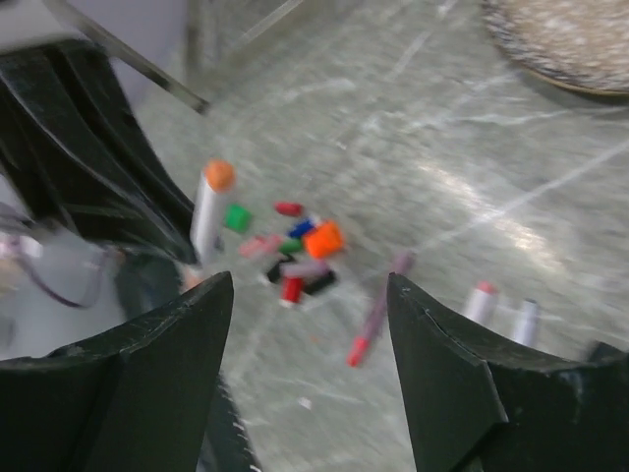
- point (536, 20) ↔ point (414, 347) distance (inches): 12
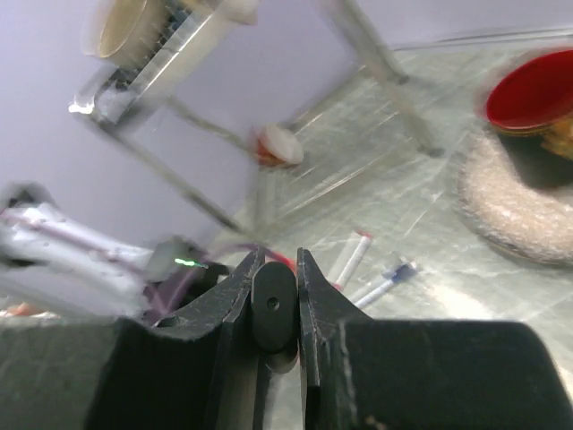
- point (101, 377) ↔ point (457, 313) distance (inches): 17
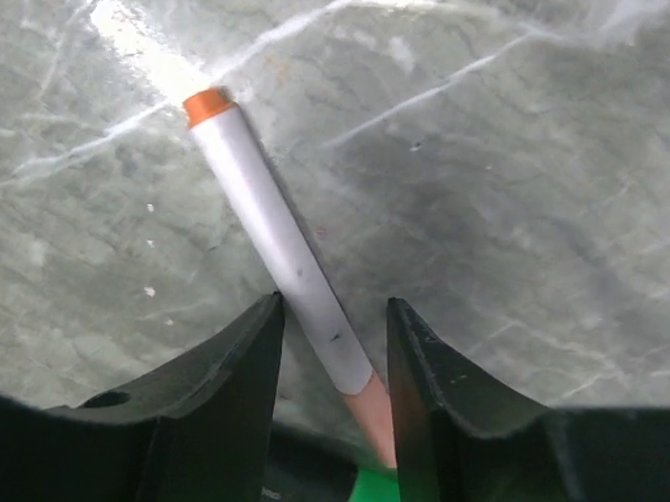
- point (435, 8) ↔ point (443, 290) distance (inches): 3
